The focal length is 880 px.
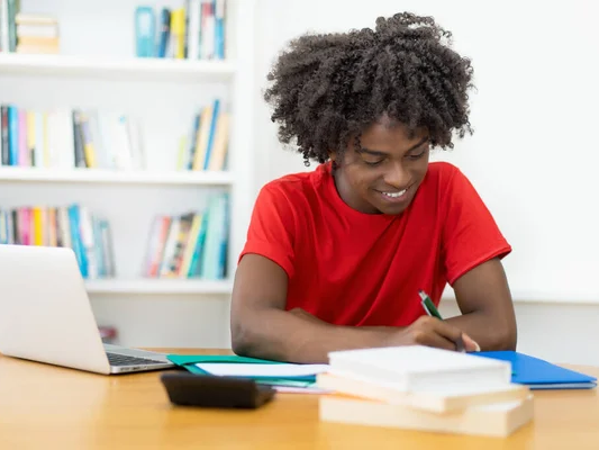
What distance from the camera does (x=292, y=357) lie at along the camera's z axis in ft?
4.67

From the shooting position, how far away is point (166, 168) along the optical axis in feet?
9.84

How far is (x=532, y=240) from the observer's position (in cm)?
267

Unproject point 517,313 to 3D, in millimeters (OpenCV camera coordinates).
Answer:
(669, 271, 2700)

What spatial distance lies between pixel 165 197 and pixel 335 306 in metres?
1.24

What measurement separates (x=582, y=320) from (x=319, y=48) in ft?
4.45

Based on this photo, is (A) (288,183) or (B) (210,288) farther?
(B) (210,288)

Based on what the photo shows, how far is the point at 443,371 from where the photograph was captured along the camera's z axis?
911 millimetres

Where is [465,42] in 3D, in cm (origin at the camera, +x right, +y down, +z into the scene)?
(50, -55, 266)

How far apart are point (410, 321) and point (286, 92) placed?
1.88ft

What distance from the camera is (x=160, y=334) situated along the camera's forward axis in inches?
119

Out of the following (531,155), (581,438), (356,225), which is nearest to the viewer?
(581,438)

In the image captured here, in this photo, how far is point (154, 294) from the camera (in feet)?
9.94

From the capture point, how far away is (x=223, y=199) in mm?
2849

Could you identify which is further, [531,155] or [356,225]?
[531,155]

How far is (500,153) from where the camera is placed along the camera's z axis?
8.72 ft

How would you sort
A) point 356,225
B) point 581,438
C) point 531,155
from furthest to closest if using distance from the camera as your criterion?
1. point 531,155
2. point 356,225
3. point 581,438

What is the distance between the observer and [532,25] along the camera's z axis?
2661 mm

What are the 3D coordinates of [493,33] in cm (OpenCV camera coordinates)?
(59, -58, 267)

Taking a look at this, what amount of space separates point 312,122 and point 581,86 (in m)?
1.17

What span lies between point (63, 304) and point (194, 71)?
1545mm

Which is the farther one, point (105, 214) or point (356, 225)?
point (105, 214)

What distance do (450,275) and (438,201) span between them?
175 mm
